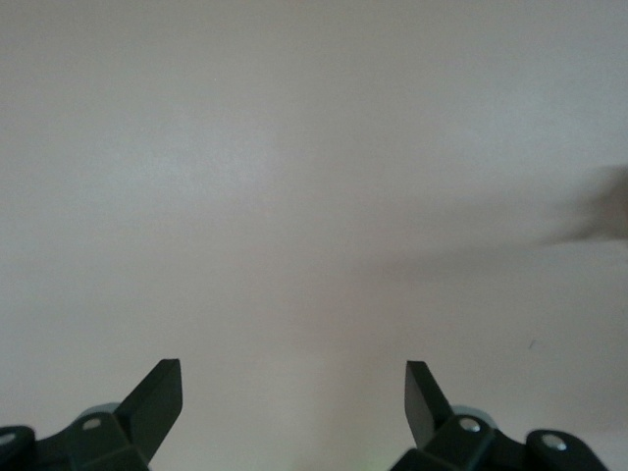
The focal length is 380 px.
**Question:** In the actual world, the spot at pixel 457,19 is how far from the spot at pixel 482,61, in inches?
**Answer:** 2.9 inches

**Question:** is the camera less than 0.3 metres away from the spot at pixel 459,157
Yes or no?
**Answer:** no

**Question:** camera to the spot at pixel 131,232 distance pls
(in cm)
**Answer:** 63.2 centimetres

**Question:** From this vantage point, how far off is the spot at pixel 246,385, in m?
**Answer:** 0.669 metres

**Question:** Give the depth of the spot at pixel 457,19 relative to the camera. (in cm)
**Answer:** 56.9 centimetres

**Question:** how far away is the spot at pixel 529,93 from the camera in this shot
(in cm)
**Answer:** 58.3 centimetres

